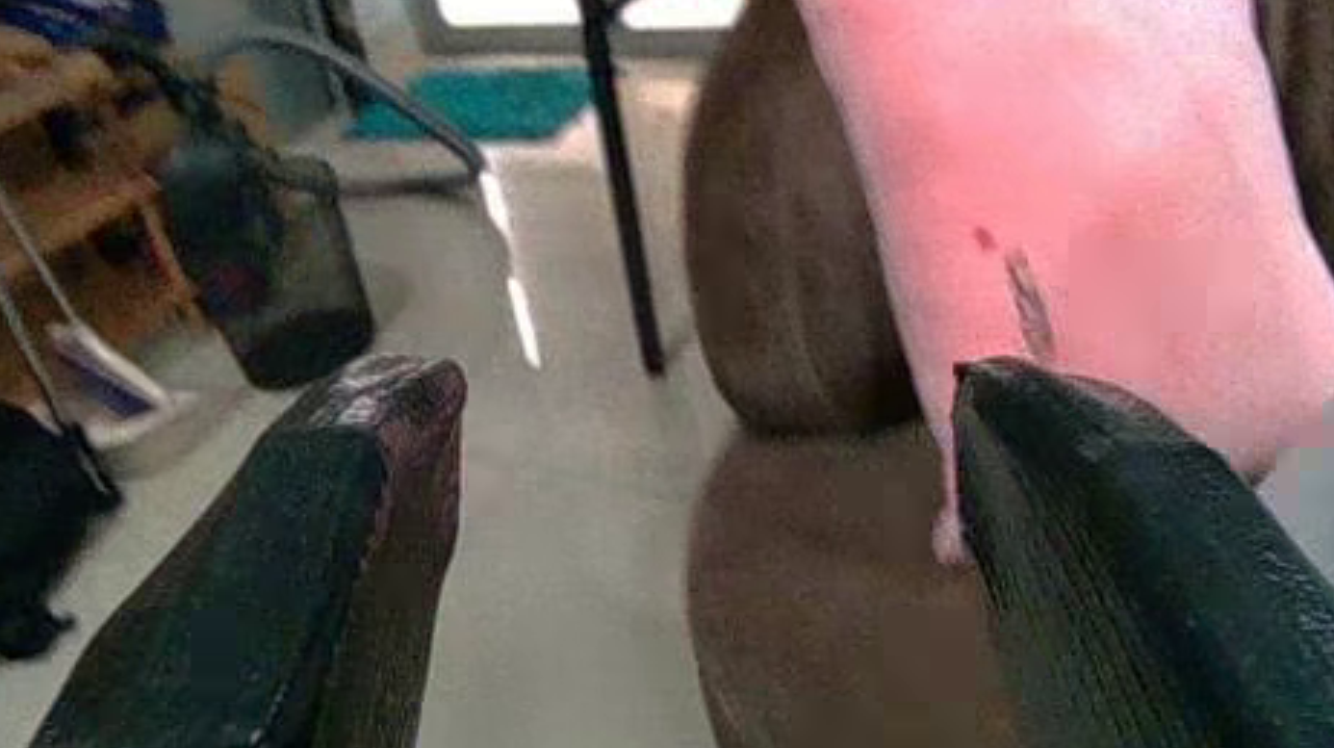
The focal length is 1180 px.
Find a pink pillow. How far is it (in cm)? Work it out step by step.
Location: (1026, 10)
Edge pixels: (873, 219), (1274, 107)
Size in the image = √((1274 − 873)² + (219 − 107)²) = 416 px
Real size ≈ 22.5 cm
Depth = focal length × real size / size in the image = 1180 × 22.5 / 416 = 63.8 cm
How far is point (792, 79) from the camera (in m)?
0.695
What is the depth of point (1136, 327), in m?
0.592
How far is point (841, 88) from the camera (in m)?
0.644
